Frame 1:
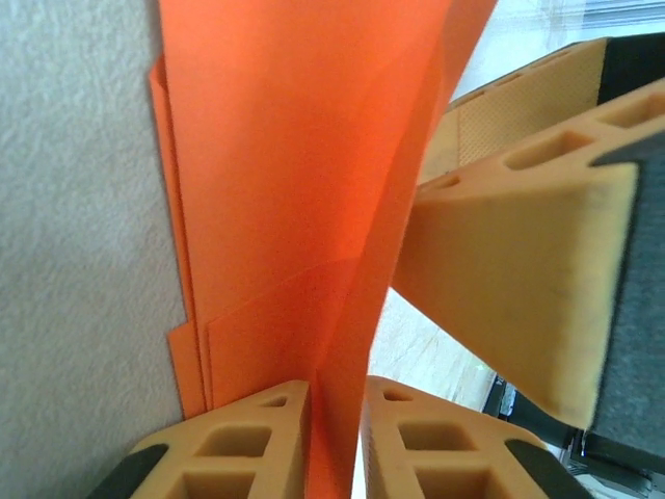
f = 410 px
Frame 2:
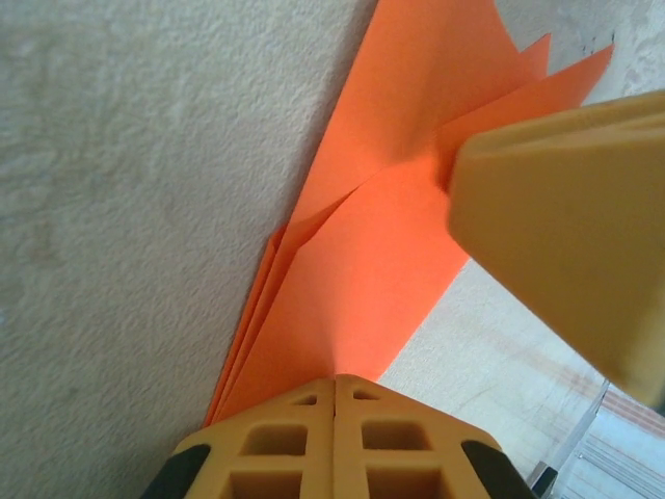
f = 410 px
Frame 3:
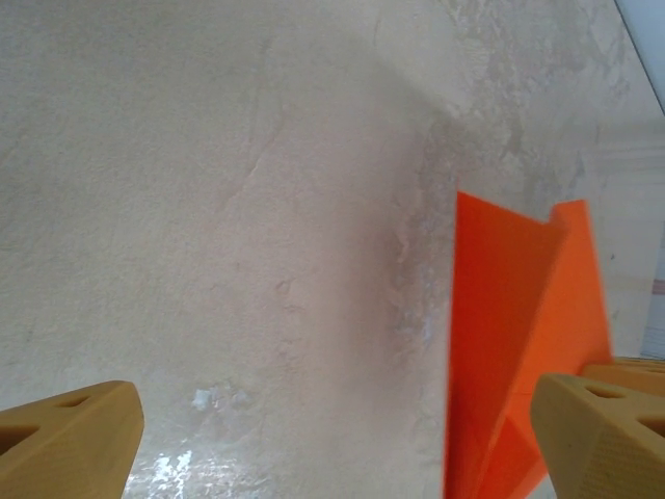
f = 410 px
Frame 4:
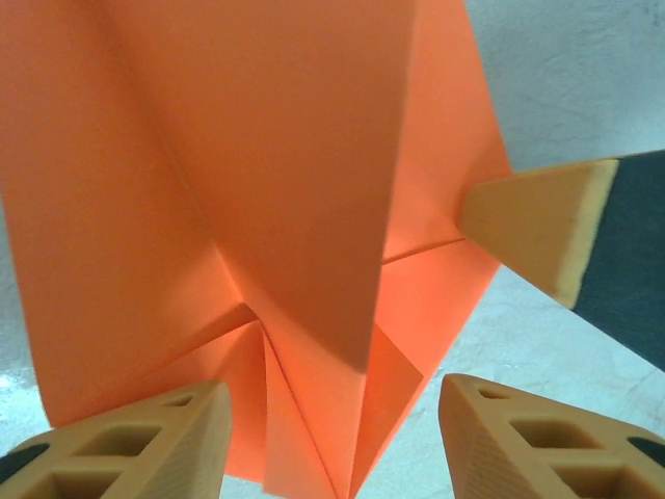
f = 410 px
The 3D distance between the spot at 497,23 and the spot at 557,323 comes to 0.149 metres.
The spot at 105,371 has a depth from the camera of 0.092 metres.
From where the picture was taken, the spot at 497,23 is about 0.133 metres away.
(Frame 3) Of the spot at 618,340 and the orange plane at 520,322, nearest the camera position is the orange plane at 520,322.
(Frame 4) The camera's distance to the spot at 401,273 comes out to 0.123 metres.
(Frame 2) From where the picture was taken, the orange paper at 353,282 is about 0.083 metres away.
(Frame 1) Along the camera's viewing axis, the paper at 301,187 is 0.086 metres out.
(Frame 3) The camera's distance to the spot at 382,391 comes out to 0.257 metres.
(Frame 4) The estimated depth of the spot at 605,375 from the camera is 0.254 metres.
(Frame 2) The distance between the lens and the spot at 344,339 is 0.089 metres.
